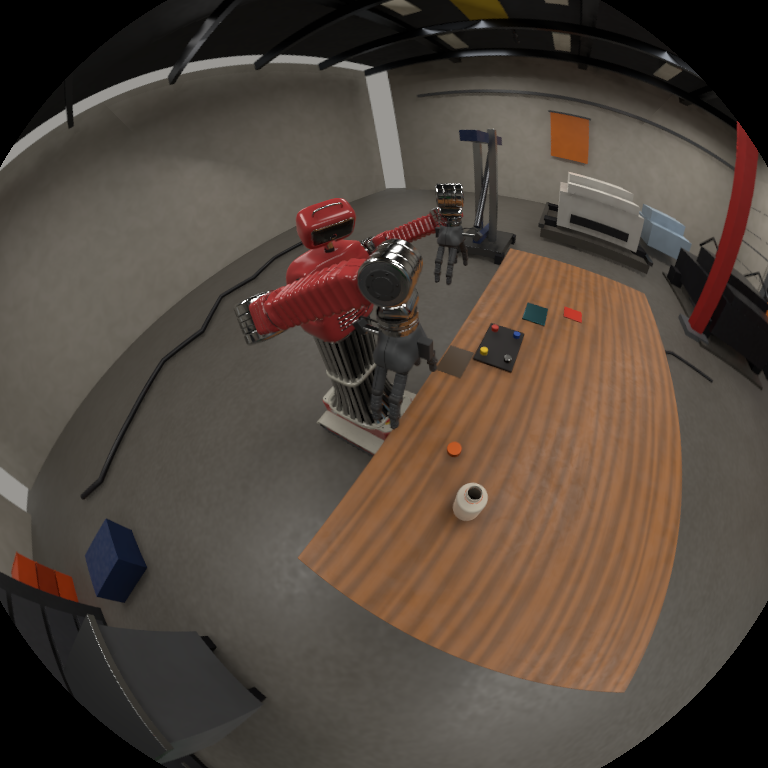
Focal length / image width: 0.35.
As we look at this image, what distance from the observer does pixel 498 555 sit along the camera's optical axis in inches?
18.48

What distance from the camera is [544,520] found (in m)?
0.494

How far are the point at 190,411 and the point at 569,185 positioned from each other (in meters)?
6.021

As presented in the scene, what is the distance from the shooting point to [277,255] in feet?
14.282

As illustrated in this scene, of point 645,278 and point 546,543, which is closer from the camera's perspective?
point 546,543

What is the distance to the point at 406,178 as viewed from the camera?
7505 millimetres

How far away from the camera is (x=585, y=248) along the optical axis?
3.166m

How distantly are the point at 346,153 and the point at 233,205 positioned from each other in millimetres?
4335

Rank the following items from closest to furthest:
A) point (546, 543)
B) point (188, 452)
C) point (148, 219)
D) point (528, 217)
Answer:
1. point (546, 543)
2. point (188, 452)
3. point (148, 219)
4. point (528, 217)

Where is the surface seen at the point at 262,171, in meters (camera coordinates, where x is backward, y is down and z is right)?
(-4.569, -5.217, -2.983)

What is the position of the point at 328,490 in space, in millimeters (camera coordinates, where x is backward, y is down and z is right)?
(-1493, 643, -335)

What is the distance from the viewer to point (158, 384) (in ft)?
8.311

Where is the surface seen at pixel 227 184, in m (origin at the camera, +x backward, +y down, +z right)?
(-4.071, -4.515, -3.542)

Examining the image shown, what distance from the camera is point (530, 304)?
1008mm

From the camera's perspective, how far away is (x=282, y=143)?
14.754 feet

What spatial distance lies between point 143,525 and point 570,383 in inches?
116.94

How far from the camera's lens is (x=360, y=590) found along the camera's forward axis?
1.525 feet

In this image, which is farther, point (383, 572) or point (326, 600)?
point (326, 600)

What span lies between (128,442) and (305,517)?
251.7 cm

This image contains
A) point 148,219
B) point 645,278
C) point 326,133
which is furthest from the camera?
point 326,133

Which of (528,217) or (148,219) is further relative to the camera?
(528,217)

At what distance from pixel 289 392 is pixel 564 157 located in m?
8.783

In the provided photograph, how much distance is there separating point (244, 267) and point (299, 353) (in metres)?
3.698
